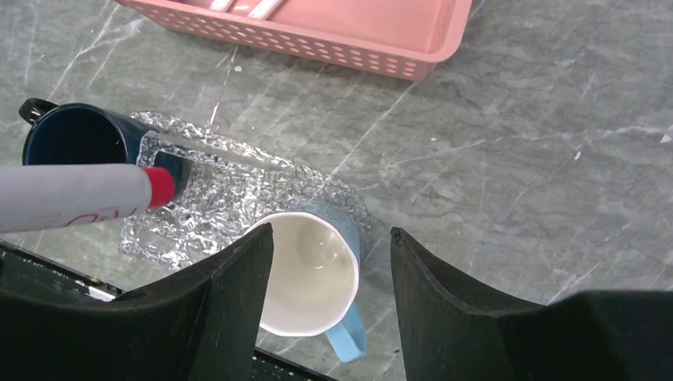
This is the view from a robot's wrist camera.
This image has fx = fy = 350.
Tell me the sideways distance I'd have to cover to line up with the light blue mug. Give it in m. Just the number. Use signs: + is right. -0.021
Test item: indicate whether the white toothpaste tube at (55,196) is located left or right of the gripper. left
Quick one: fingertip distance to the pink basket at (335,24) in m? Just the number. 0.249
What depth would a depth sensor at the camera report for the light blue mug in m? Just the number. 0.323
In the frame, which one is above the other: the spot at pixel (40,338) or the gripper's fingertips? the gripper's fingertips
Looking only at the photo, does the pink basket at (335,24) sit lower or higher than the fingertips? higher
